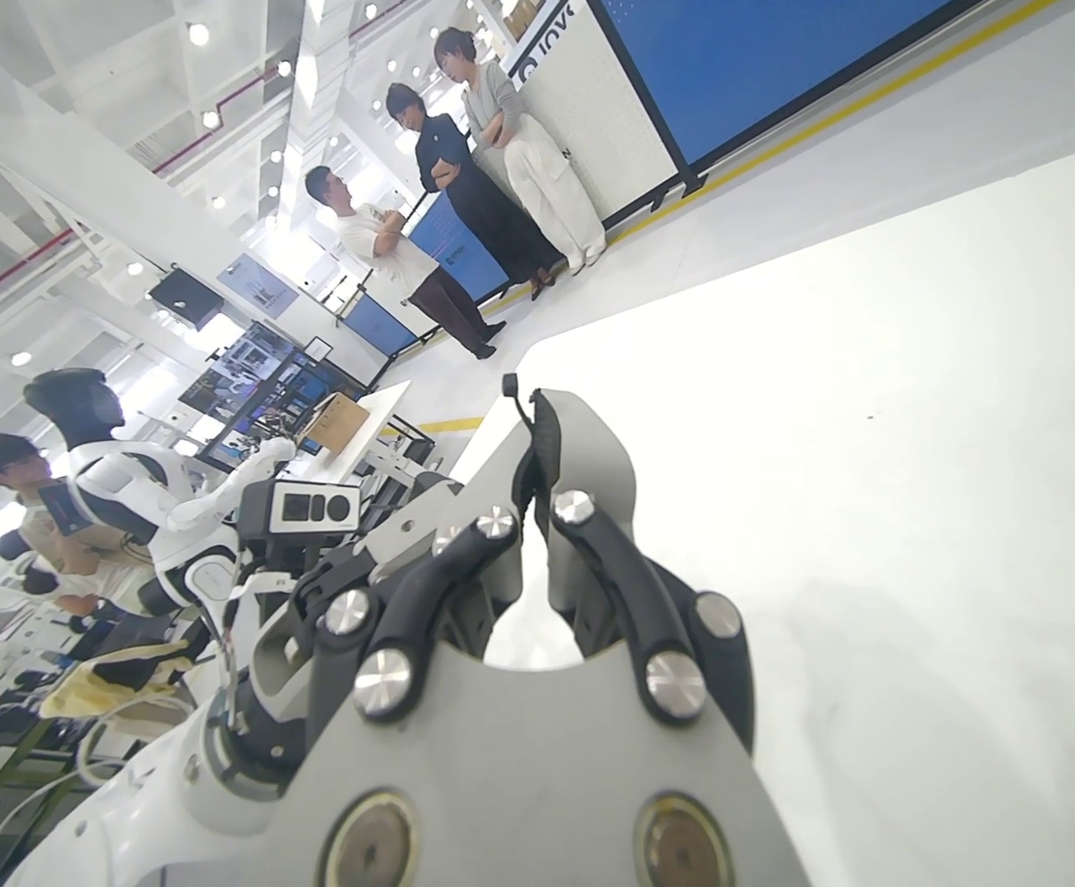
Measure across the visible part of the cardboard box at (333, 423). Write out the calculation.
True span ≈ 22.3 cm
Edge pixels: (318, 444), (351, 400)
Span in the image = √((351 - 318)² + (444 - 400)²) = 55 px
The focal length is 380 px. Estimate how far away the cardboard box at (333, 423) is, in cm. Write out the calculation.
Depth = focal length · true span / span in the image = 380 · 22.3 / 55 = 154.1 cm
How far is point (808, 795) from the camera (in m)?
0.18
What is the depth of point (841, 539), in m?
0.23
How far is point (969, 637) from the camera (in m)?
0.17
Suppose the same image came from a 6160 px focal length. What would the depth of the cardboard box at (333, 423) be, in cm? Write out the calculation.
Depth = focal length · true span / span in the image = 6160 · 22.3 / 55 = 2497.6 cm
